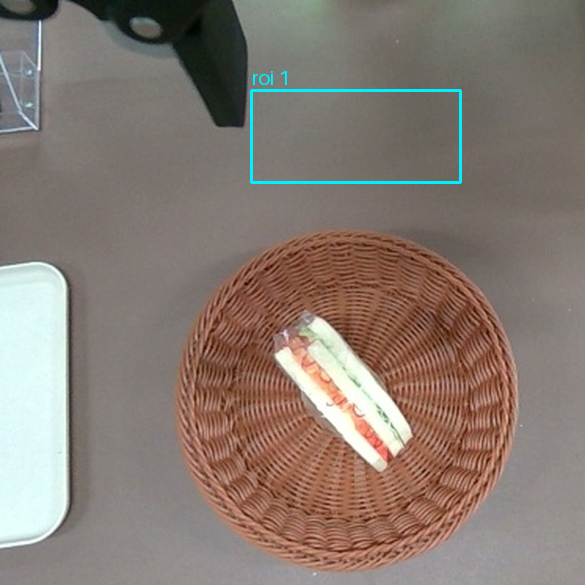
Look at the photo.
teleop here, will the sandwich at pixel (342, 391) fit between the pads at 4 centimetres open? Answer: No.
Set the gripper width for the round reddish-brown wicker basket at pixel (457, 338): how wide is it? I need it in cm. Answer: Approximately 29.0 centimetres.
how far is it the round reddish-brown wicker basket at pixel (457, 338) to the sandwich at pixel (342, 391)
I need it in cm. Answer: Approximately 14.1 centimetres.
